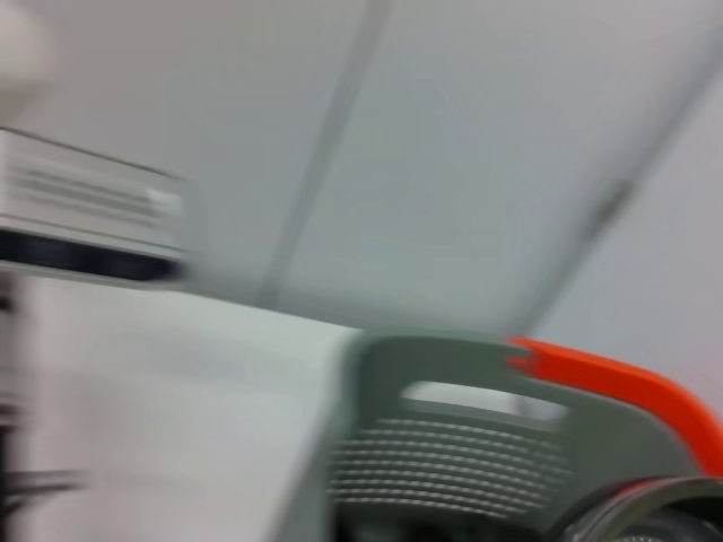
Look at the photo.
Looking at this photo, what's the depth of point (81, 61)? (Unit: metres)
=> 0.517 m.
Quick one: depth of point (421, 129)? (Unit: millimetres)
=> 558 mm.
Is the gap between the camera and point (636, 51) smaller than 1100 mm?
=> Yes.
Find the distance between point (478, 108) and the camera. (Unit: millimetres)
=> 549 mm.
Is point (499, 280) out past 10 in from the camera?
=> Yes.
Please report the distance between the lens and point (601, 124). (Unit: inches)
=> 22.2 in.
